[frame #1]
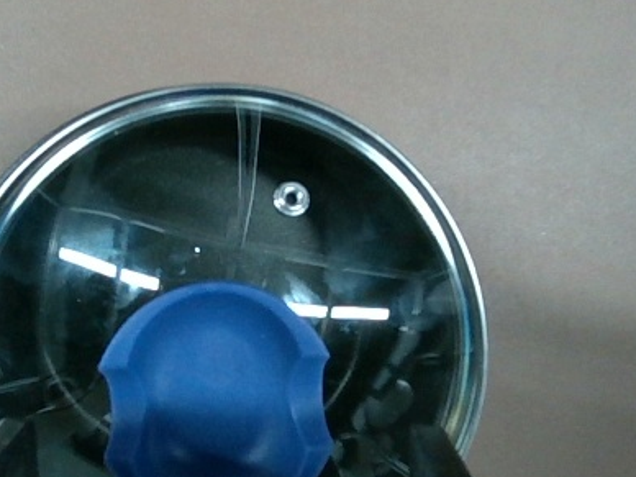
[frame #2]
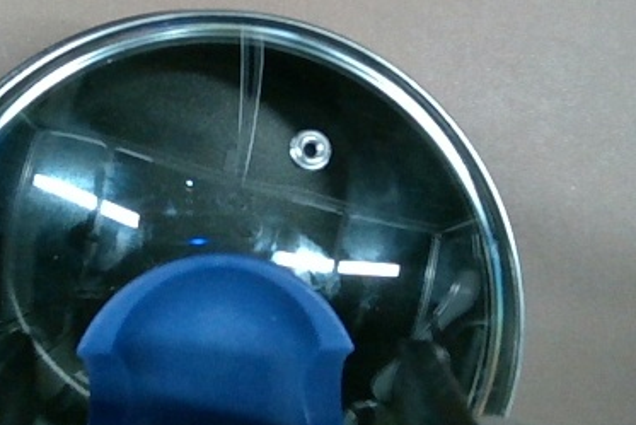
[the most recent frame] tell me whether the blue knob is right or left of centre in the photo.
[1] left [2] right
[1]
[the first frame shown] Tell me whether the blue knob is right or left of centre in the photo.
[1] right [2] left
[2]
